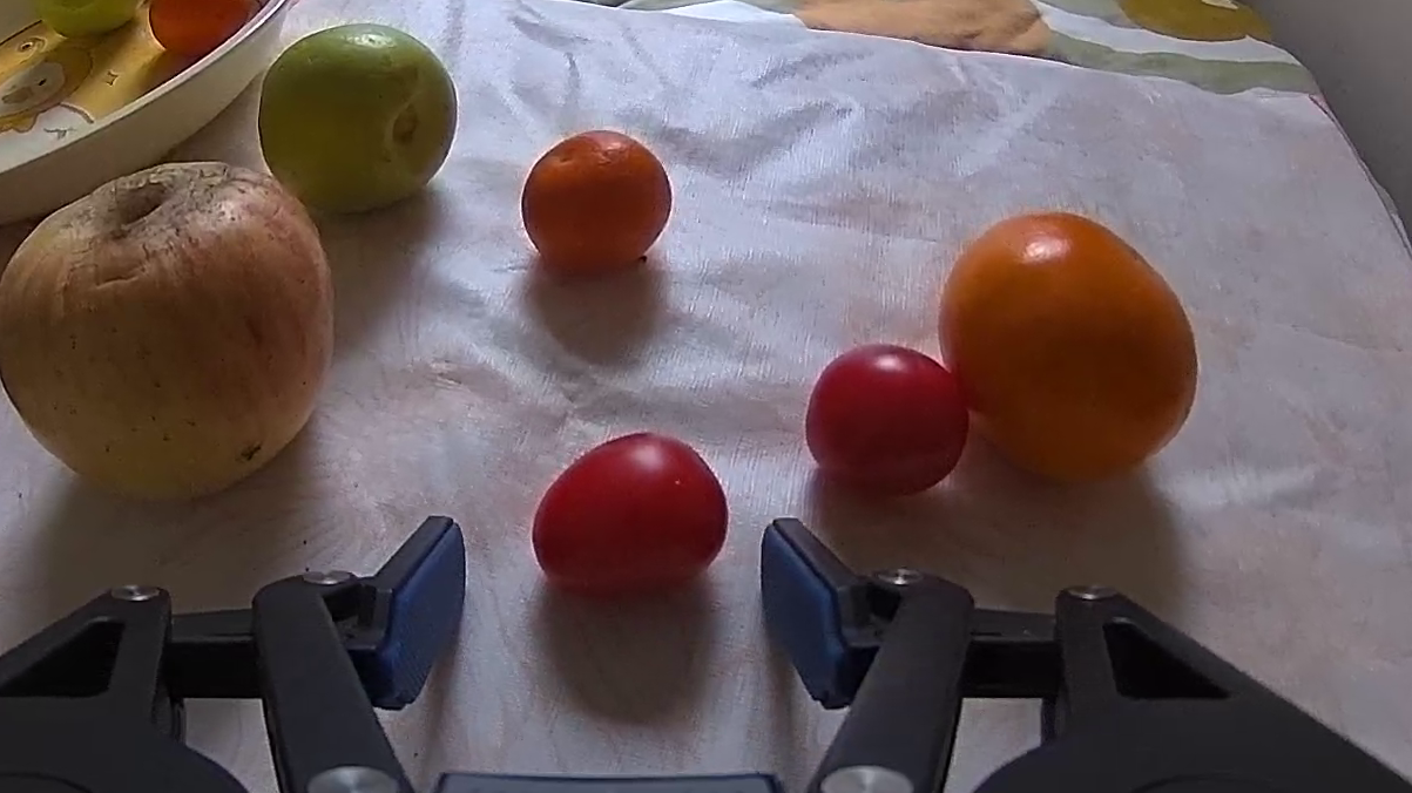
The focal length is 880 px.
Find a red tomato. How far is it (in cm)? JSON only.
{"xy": [637, 516], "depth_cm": 14.6}
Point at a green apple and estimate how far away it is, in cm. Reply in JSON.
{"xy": [357, 103], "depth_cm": 21.0}
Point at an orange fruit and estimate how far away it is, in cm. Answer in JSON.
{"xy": [1067, 341], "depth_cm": 15.5}
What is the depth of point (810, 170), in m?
0.249
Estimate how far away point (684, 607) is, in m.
0.161
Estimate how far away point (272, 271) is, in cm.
15.2
